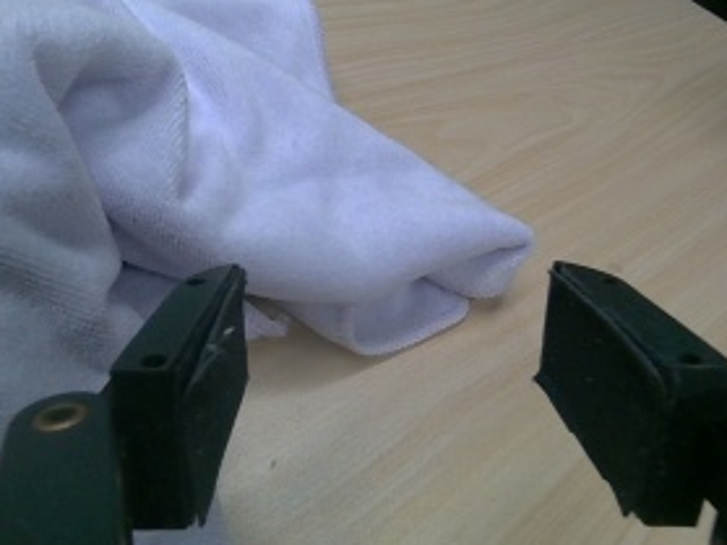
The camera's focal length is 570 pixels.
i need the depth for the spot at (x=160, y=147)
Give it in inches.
5.7 in
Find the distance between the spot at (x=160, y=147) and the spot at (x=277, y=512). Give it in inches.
4.1 in
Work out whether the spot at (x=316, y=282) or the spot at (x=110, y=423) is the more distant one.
the spot at (x=316, y=282)
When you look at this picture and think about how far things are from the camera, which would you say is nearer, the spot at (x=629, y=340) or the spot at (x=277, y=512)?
the spot at (x=629, y=340)
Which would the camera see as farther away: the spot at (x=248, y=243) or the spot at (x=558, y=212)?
the spot at (x=558, y=212)
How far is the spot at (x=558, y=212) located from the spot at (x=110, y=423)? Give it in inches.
10.3 in
